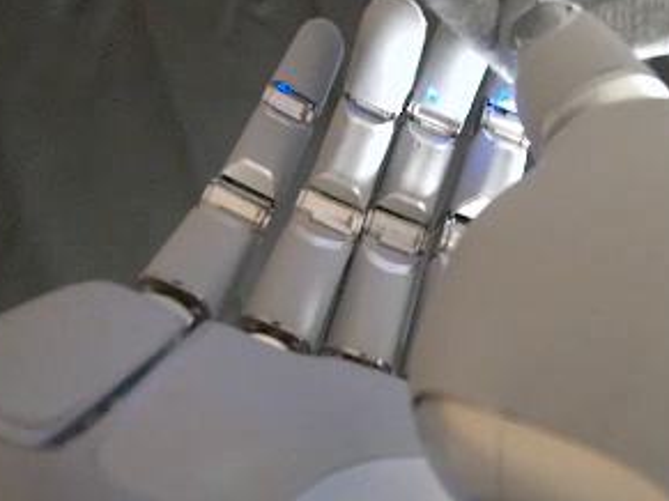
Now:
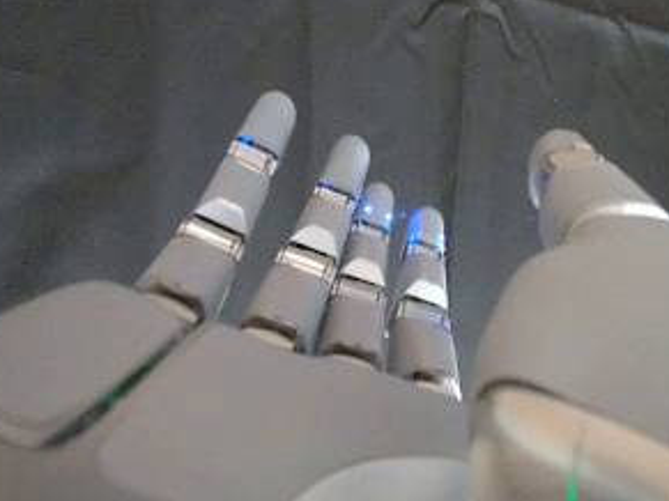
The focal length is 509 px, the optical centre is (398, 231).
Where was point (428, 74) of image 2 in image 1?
[286, 41]
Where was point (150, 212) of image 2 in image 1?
[47, 279]
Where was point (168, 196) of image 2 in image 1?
[59, 256]
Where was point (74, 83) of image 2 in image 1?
out of view
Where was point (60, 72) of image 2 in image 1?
out of view
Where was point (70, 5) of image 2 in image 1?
out of view
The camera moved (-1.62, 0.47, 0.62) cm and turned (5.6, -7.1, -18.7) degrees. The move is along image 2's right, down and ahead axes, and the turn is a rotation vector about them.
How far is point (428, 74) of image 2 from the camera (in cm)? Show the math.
In image 1: (286, 41)
Lens distortion: small, but non-square pixels can throw off triangulation
Depth by eye ≈ 33.3 cm
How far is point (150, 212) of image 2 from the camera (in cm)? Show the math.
In image 1: (47, 279)
Lens distortion: small
Corrected for the turn = (47, 279) rotated by (-5.6, 7.1, 18.7) degrees = (127, 226)
Disparity in x = 127 - 150 = -23 px
Pixels from centre = 127 - 398 = -271 px
Depth = (focal length · move right - pixels from centre · move ahead) / disparity = (509 · (-1.62) - (-271) · 0.62) / (-23) = (-824.58 - (-168.02)) / (-23) = -656.56 / (-23) = 28.5 cm
